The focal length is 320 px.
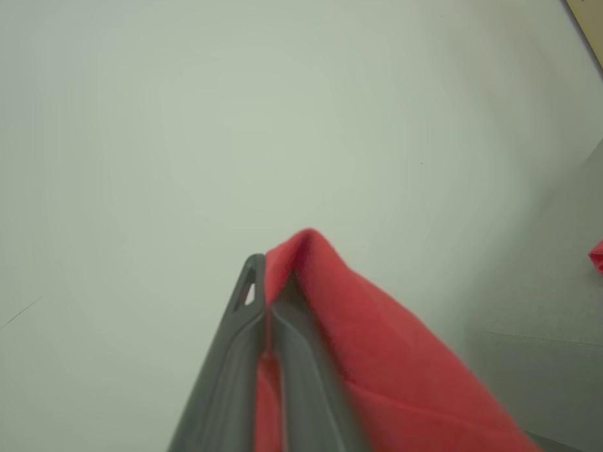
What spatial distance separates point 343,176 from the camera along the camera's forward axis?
814 millimetres

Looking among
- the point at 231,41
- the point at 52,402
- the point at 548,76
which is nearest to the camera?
the point at 52,402

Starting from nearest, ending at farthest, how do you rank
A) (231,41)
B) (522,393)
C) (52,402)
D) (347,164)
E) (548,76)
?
(52,402)
(522,393)
(231,41)
(347,164)
(548,76)

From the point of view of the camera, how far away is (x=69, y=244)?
533 mm

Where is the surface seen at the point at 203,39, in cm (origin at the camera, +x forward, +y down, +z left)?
(67.7, -41.6, 21.7)

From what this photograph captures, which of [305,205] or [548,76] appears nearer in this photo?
[305,205]

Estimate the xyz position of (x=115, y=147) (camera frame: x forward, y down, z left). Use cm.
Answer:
(59.0, -15.6, 36.6)

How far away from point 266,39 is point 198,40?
0.542 feet

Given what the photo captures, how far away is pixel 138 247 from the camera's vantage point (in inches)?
23.09

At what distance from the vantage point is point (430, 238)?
919 millimetres

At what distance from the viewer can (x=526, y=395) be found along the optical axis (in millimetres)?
579

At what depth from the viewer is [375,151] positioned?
86.7cm

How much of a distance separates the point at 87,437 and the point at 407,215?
33.55 inches

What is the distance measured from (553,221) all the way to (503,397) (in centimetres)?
39.1

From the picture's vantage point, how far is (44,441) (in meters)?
0.477

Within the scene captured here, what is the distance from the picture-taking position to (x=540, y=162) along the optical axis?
1.171m

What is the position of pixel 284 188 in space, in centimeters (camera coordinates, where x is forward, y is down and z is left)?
(74.0, -8.8, 4.1)

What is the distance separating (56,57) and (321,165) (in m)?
0.599

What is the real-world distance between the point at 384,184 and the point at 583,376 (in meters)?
0.541

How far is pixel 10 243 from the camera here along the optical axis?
0.491m

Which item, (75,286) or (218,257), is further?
(218,257)

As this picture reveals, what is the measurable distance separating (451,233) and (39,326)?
99.7cm
